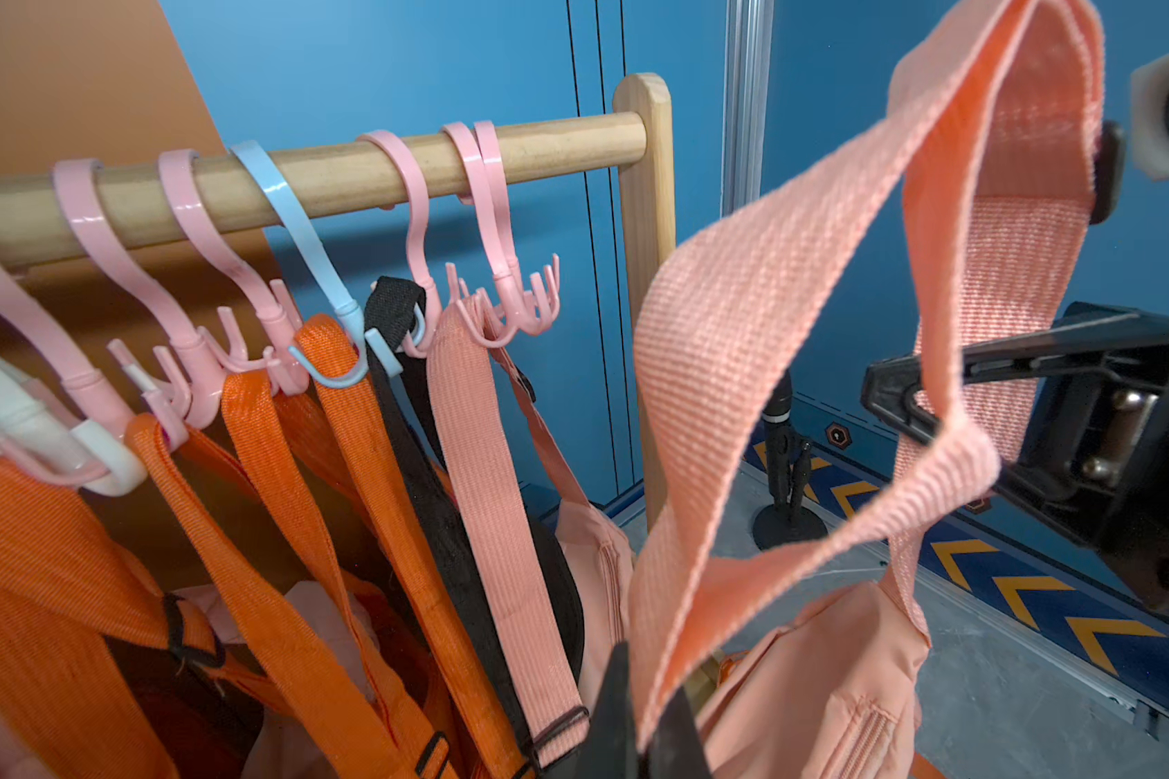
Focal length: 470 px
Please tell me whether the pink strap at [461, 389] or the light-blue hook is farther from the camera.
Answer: Comparing how far the pink strap at [461, 389] and the light-blue hook are from the camera, the farther is the pink strap.
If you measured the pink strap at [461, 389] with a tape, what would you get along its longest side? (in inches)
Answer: Measured along its longest side, the pink strap at [461, 389] is about 10.7 inches.
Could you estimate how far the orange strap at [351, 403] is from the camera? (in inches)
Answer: The camera's distance to the orange strap at [351, 403] comes out to 10.4 inches.
